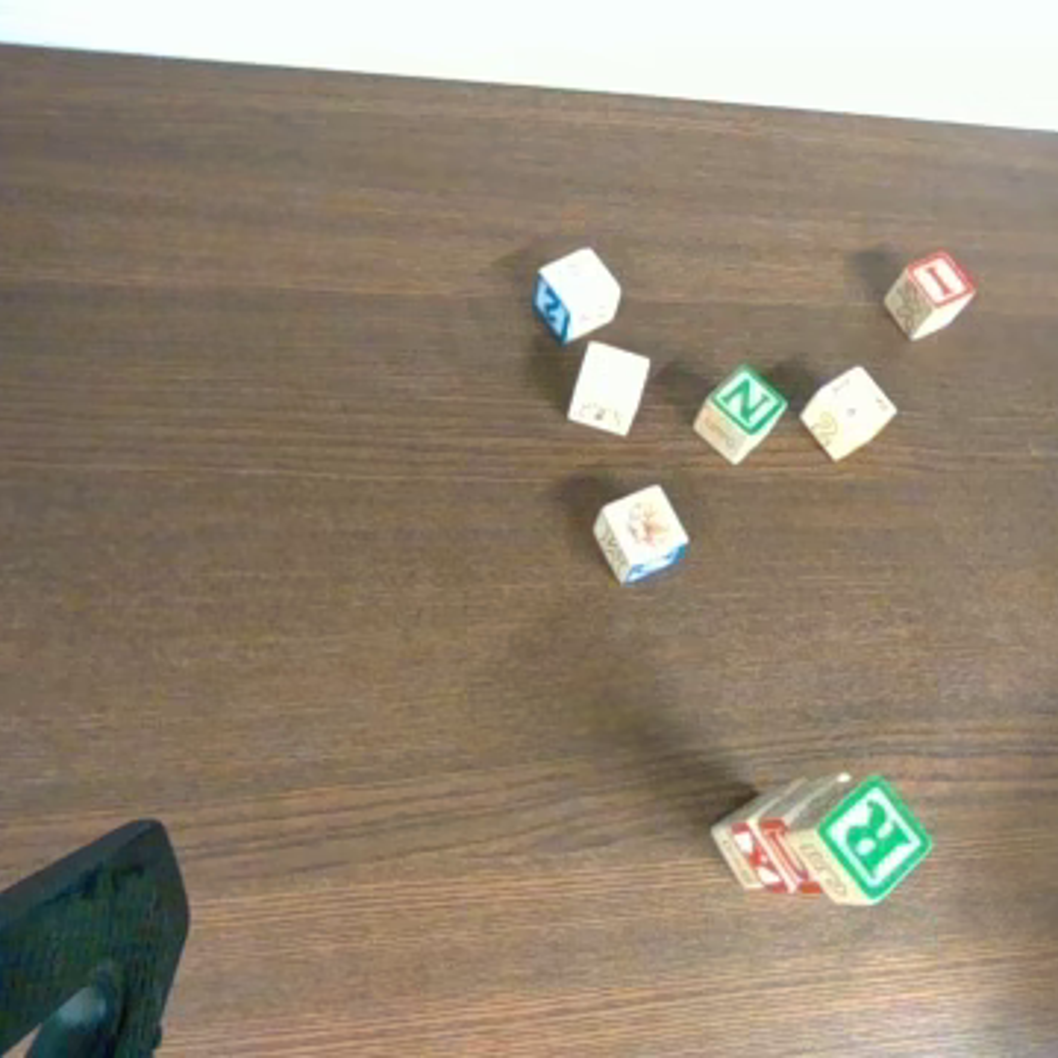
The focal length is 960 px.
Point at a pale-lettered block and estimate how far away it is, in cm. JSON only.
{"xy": [847, 412], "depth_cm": 47.5}
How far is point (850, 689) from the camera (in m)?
0.45
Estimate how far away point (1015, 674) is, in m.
0.47
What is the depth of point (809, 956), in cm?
40.3
